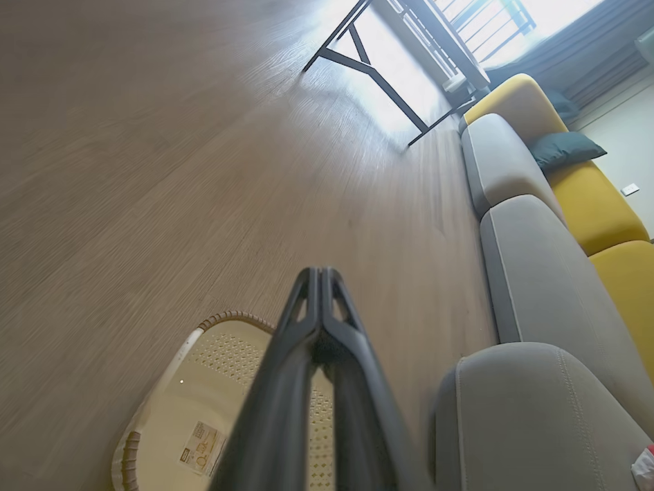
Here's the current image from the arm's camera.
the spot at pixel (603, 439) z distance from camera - 53.4 cm
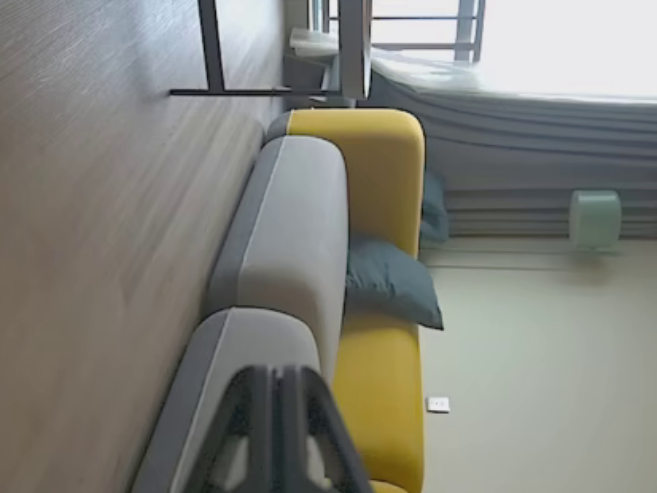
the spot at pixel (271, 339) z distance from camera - 181.2 cm
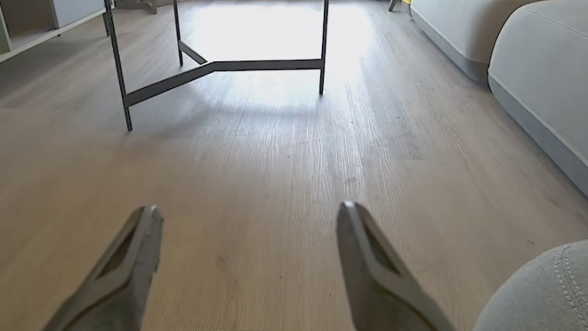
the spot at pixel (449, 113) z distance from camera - 142.7 cm
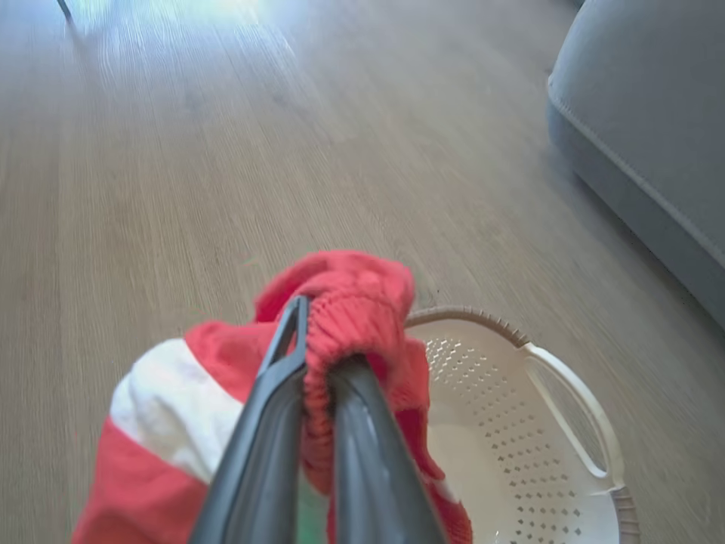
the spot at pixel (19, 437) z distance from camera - 39.7 cm
